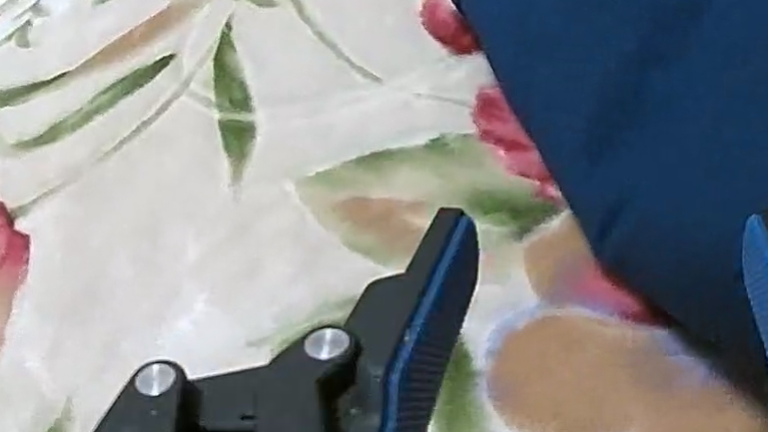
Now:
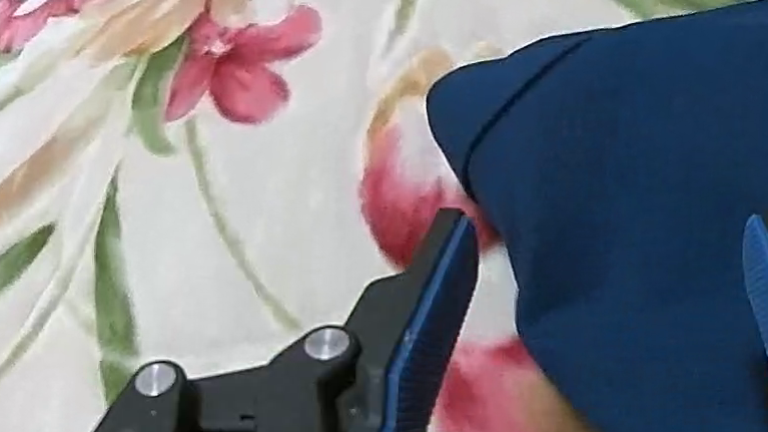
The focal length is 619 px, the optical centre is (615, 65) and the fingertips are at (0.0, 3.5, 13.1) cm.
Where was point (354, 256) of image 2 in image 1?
[419, 46]
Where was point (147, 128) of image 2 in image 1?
out of view
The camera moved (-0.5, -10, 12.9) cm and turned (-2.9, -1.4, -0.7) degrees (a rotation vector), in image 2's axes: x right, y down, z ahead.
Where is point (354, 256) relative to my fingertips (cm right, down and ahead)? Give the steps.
Match in image 1: (419, 46)
Lens distortion: too large to triangulate
Estimated depth ≈ 20.7 cm
Right of the camera ≈ -9.7 cm
Down from the camera ≈ 7.1 cm
From the fingertips = (right, down, depth) - fingertips = (-9.7, 7.1, 20.7) - (0.0, 3.5, 13.1) = (-9.7, 3.6, 7.6) cm
Between the fingers? no
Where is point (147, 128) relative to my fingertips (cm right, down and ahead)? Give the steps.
Match in image 1: out of view, so can't triangulate
Estimated depth ≈ 24.1 cm
Right of the camera ≈ -23.2 cm
Down from the camera ≈ 3.2 cm
From the fingertips = (right, down, depth) - fingertips = (-23.2, 3.2, 24.1) - (0.0, 3.5, 13.1) = (-23.2, -0.3, 11.0) cm
Between the fingers? no
